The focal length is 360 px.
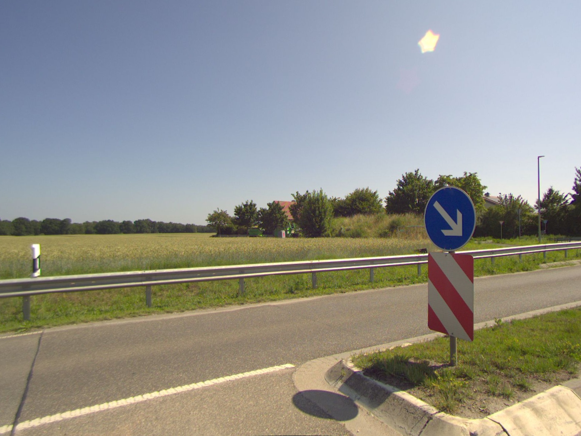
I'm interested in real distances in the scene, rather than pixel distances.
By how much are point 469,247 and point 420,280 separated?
574cm

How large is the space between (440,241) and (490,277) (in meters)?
6.61

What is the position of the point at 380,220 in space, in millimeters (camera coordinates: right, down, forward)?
(11498, 316, 45429)

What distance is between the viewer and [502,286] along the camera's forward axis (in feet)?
24.3

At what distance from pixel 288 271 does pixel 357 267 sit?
276 cm

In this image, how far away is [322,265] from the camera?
11.7 metres

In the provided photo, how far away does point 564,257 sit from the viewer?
15.1 m

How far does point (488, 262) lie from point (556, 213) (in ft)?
183

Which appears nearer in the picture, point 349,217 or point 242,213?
point 349,217

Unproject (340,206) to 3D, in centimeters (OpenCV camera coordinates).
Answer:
(866, -191, 6186)

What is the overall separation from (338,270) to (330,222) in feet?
145

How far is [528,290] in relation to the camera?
22.3 ft

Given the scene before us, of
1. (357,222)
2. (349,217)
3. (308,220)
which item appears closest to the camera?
(357,222)

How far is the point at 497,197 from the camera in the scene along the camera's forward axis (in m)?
60.5

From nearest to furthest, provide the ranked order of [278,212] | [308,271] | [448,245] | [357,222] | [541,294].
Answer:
[448,245] → [541,294] → [308,271] → [357,222] → [278,212]

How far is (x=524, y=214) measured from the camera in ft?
197

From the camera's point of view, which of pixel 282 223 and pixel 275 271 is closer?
pixel 275 271

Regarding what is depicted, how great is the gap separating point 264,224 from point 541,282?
67.2 m

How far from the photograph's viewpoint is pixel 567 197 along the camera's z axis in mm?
56344

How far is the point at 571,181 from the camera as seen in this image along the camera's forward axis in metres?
54.5

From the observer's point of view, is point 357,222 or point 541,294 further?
point 357,222

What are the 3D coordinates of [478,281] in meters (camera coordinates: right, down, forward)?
(4.38, 1.42, 8.25)

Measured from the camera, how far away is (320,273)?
31.8 feet
